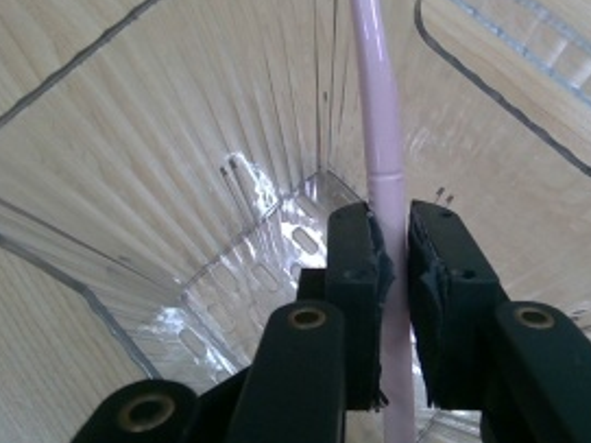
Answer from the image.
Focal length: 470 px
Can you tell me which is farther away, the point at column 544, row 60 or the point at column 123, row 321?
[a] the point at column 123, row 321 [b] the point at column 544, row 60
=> [b]
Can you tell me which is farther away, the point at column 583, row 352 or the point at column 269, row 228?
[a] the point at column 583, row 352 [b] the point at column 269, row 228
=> [b]
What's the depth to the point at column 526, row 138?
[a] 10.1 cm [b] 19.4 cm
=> [b]
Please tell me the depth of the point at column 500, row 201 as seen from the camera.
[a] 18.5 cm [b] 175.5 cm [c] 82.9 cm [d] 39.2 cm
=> [a]
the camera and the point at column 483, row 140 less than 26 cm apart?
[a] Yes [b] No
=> [a]
